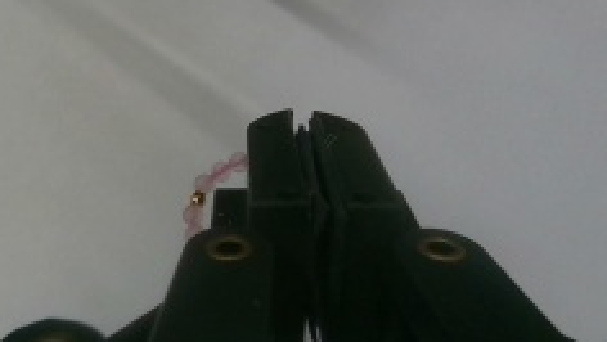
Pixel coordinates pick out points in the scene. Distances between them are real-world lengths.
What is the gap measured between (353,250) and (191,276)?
2.4cm

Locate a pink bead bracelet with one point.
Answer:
(209, 186)

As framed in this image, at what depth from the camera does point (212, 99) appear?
0.718ft

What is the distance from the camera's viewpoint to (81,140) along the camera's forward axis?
20.4cm

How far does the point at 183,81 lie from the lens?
0.22 meters

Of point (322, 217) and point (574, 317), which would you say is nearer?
point (322, 217)

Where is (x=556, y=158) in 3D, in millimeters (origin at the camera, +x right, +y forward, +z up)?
(96, 225, 5)

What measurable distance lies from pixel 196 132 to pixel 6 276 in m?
0.08

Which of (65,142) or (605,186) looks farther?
(605,186)

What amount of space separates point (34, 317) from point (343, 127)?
13.1 centimetres

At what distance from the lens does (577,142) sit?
23.0 centimetres

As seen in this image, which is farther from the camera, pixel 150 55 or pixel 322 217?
pixel 150 55

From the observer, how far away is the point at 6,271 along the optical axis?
0.18 m

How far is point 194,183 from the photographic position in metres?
0.20

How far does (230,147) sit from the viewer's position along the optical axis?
0.21m

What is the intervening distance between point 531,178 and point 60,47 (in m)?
0.19

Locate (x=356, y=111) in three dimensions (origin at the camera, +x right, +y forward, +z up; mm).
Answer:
(20, 224, 24)

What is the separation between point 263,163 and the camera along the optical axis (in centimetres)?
8.9
